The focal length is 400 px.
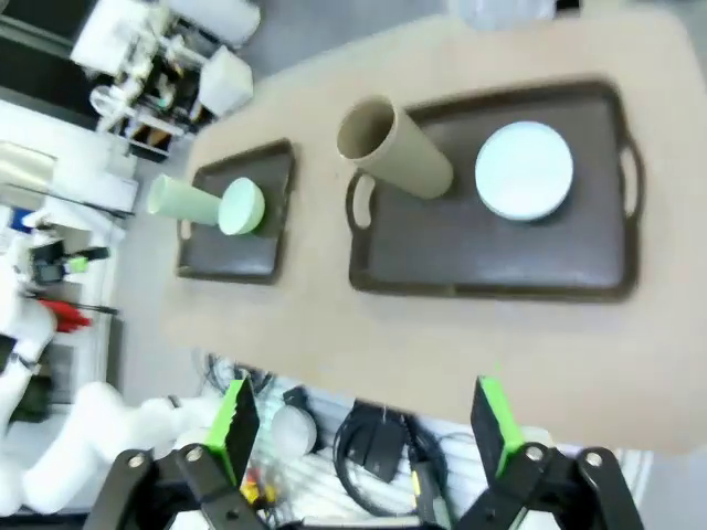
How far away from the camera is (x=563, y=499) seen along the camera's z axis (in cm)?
8.2

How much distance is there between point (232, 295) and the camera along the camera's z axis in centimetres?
81.7

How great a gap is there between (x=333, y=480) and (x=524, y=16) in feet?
3.029

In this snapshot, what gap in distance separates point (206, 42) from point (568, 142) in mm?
3330

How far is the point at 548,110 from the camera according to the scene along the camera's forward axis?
0.453m

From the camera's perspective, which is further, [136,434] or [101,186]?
[101,186]

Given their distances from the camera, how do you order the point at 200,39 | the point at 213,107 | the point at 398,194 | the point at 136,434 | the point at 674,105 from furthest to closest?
the point at 200,39, the point at 213,107, the point at 136,434, the point at 398,194, the point at 674,105

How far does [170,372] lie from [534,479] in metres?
3.112

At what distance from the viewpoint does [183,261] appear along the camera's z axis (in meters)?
0.964

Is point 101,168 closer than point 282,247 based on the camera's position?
No

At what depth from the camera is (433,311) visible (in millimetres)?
524

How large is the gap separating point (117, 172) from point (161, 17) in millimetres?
1943

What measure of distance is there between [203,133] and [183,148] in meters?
2.435

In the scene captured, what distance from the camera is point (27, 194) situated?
116.94 inches

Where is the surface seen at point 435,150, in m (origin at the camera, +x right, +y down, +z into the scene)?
(0.103, -0.156, 0.488)

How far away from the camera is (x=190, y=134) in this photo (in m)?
2.894

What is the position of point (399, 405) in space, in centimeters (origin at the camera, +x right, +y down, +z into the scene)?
(6.1, 18.3, 53.0)

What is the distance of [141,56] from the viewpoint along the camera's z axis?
2458 millimetres

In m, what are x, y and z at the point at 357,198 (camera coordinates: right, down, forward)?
(0.004, -0.121, 0.641)

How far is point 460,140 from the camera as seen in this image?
53.2cm

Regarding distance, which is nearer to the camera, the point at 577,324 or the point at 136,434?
the point at 577,324

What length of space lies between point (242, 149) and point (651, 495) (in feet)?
5.106

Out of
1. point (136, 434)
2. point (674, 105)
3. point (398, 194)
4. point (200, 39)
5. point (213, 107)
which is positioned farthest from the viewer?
point (200, 39)
